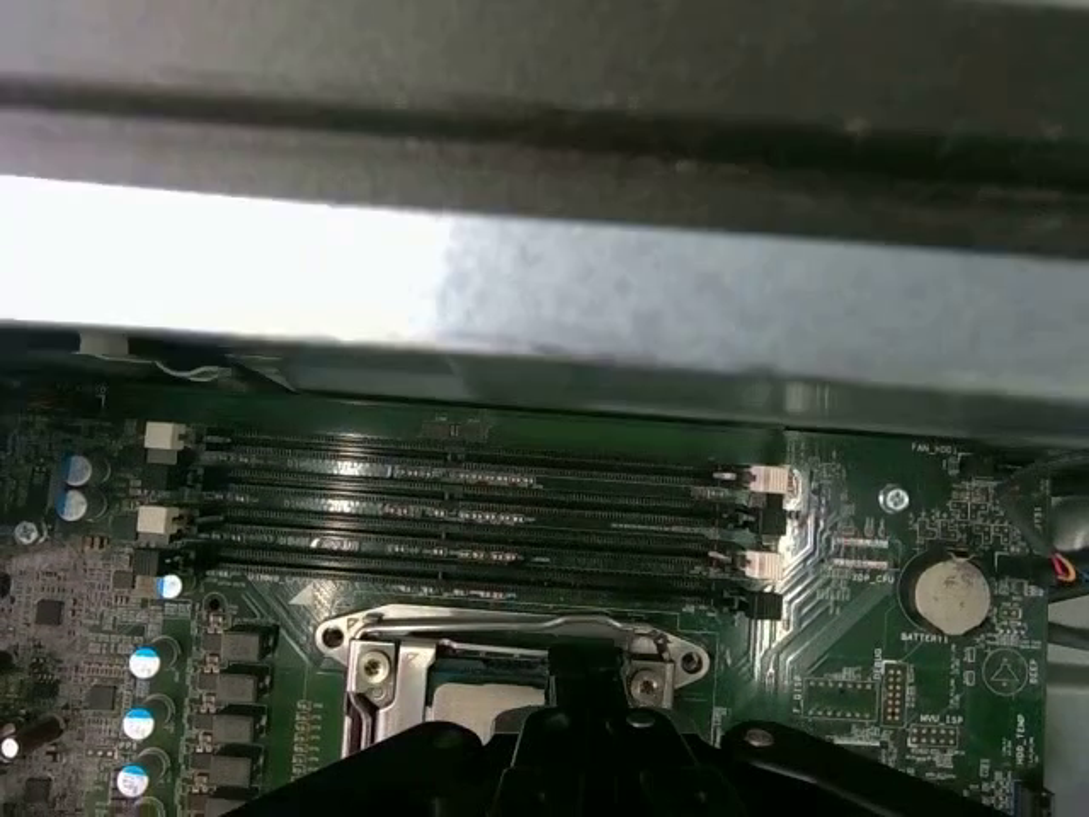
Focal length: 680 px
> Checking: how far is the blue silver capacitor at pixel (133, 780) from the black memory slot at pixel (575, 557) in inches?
About 4.8 in.
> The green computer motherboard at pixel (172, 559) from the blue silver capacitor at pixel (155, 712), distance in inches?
About 1.7 in.
